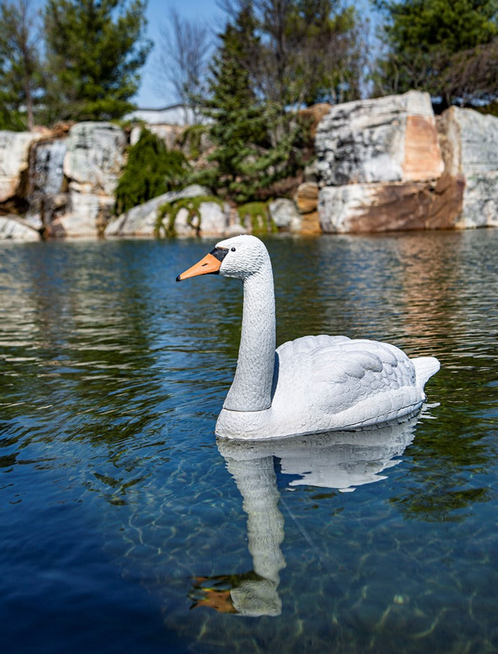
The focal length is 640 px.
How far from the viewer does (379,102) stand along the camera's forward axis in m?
26.5

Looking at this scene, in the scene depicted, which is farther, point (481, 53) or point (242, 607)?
point (481, 53)

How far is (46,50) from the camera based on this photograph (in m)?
44.4

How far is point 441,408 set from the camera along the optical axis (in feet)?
16.0

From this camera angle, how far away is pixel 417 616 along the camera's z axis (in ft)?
8.12

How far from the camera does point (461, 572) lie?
107 inches

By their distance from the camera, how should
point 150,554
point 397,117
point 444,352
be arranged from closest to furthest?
point 150,554, point 444,352, point 397,117

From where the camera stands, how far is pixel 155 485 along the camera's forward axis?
12.3ft

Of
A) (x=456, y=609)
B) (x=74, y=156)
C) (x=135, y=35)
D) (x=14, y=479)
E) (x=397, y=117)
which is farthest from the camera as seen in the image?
(x=135, y=35)

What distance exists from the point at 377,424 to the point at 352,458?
0.62 metres

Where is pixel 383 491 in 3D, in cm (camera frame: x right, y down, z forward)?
(74, 91, 351)

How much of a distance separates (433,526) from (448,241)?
18.1 m

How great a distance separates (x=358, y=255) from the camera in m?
16.7

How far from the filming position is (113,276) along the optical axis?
48.3 feet

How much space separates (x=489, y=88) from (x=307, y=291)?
26.7 meters

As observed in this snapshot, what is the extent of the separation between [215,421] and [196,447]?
0.52 m

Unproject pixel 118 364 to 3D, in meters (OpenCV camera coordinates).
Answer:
(-1.37, 0.39, 6.69)

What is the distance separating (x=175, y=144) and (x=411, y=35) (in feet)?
47.6

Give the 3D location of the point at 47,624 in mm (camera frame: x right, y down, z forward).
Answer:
(-795, 1176, 2521)

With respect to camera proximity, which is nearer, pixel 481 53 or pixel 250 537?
pixel 250 537

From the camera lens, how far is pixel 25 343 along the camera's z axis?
26.0ft

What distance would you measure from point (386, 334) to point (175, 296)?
17.1 feet

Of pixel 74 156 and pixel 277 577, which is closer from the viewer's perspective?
pixel 277 577
